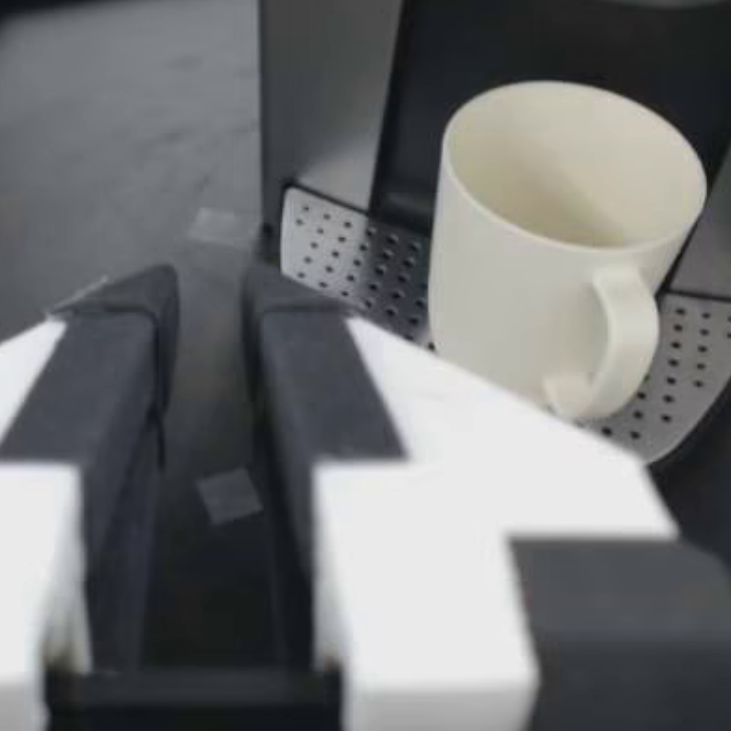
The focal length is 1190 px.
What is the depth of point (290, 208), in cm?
48.0
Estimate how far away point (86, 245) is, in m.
0.508
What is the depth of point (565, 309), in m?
0.361
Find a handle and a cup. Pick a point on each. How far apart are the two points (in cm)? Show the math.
Handle: at (574, 395), depth ≈ 38.3 cm
Cup: at (571, 193), depth ≈ 41.7 cm
Gap across the image ≈ 6.9 cm
Depth gap = 41.7 − 38.3 = 3.4 cm
Distance = √(gap across the image² + depth gap²) = √(6.9² + 3.4²) = 7.7 cm
